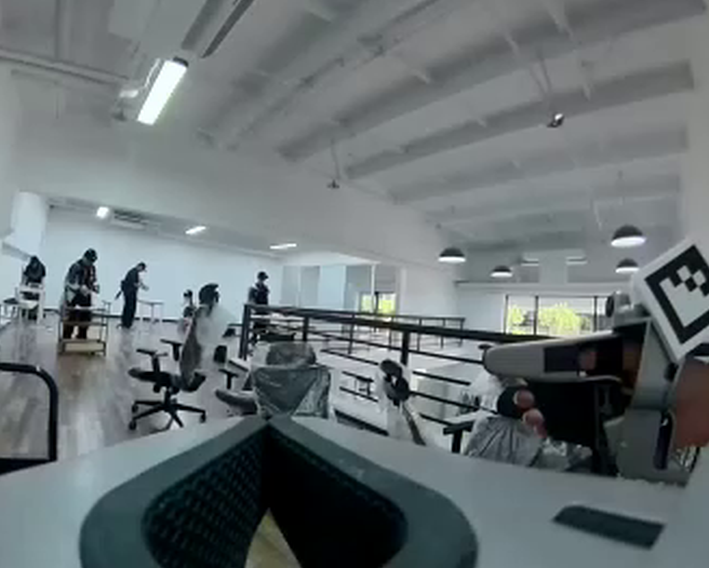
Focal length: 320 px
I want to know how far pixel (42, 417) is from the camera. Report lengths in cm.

~159.2 cm.

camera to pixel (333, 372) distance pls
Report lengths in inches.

~86.5 in.

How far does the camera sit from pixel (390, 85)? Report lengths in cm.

~336.4 cm.

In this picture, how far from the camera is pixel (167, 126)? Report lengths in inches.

~141.3 in.

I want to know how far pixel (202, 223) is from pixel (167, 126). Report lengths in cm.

~146.4 cm.

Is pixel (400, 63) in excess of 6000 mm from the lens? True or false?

False.

